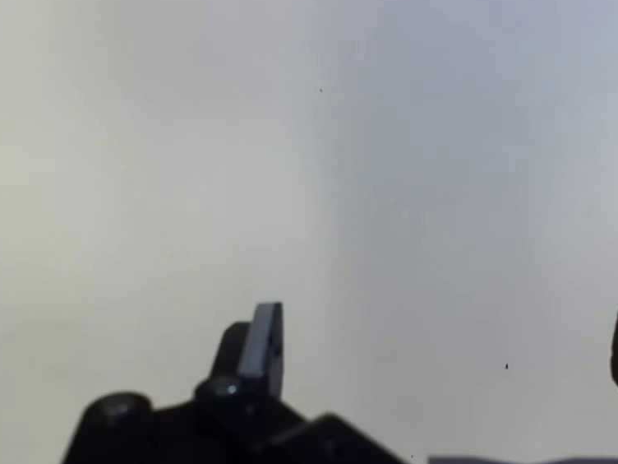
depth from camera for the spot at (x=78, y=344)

It's about 23.6 in away.

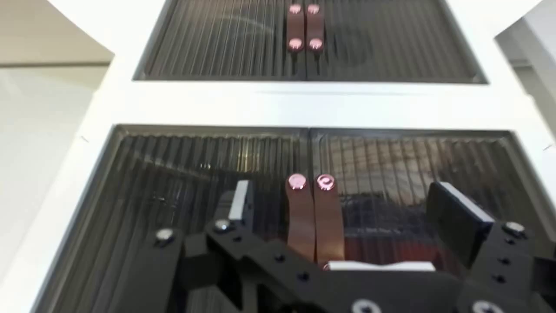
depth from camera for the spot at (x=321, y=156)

It's about 11.9 in away.

